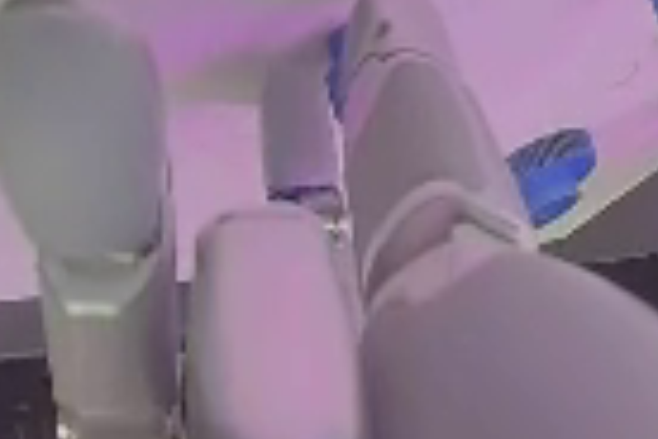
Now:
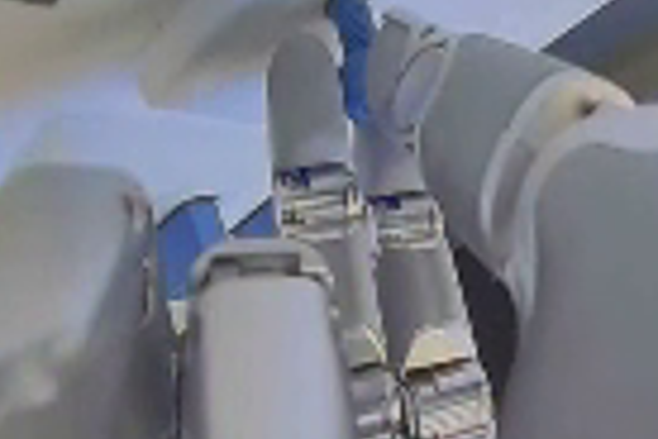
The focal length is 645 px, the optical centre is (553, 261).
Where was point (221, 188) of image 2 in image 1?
out of view
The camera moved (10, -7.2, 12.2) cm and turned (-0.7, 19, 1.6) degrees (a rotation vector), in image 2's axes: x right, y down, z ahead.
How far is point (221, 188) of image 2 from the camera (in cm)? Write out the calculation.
Match in image 1: out of view, so can't triangulate
Estimated depth ≈ 17.1 cm
